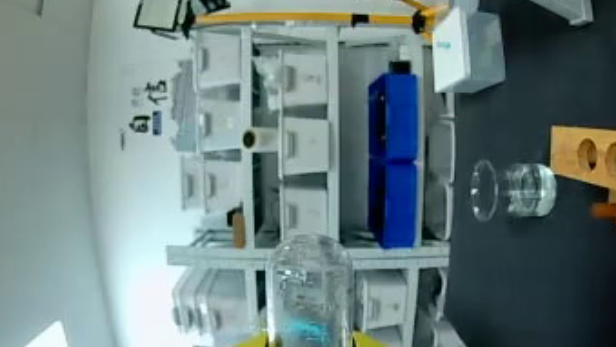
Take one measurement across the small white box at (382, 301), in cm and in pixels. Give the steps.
Real size ≈ 29.6 cm
Edge pixels: (382, 271), (382, 326)
Size in the image = 326 − 271 = 55 px
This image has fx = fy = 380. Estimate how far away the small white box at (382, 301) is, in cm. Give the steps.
Distance = focal length × real size ÷ size in the image = 380 × 29.6 ÷ 55 = 204.5 cm
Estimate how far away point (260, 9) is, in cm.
215.1
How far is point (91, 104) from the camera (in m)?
2.321
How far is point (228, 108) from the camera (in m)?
1.840
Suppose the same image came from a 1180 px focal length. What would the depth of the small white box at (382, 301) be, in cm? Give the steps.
Distance = focal length × real size ÷ size in the image = 1180 × 29.6 ÷ 55 = 635.1 cm
